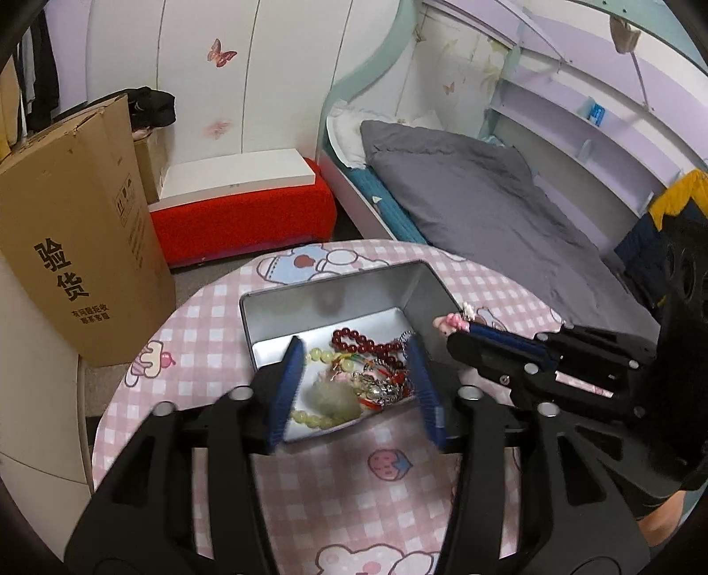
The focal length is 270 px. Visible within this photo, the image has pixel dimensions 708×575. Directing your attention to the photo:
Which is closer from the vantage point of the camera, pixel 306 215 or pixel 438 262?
pixel 438 262

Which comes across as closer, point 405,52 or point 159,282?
point 159,282

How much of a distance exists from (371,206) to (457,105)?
1060mm

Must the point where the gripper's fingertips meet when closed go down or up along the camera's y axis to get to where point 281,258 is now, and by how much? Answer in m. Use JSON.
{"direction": "up", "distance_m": 0.049}

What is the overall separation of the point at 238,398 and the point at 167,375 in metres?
0.15

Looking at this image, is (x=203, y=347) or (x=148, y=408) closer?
(x=148, y=408)

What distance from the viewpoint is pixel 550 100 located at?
1.03 m

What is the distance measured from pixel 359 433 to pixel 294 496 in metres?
0.07

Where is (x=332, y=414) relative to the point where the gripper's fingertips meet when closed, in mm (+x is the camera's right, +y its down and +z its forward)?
(-17, 65, 44)

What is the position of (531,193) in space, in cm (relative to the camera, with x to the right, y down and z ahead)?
(87.4, -39.5, 112.3)

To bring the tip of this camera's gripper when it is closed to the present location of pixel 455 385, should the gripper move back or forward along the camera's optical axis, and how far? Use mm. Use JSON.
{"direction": "back", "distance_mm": 44}

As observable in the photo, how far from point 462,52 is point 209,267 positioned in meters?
1.75

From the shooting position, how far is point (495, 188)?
104.0cm

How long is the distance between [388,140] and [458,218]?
47.6 centimetres

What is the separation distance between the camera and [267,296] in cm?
16.6

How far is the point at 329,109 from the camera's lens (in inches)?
43.69

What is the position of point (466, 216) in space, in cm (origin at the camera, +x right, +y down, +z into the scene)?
(36.0, -18.1, 83.3)

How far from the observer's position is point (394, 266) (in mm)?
204

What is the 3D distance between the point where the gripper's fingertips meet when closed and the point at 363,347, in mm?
84

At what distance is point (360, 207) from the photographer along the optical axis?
1.00 m

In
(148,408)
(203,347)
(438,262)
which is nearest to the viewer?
(148,408)

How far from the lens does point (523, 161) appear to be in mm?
1356

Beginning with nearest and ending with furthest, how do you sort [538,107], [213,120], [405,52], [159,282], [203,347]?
[203,347] → [159,282] → [213,120] → [405,52] → [538,107]

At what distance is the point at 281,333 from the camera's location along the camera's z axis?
20.7 centimetres

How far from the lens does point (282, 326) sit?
20.0 cm

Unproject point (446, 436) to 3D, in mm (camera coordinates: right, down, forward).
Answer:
(26, 48, 66)

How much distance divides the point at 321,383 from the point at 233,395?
12.1cm
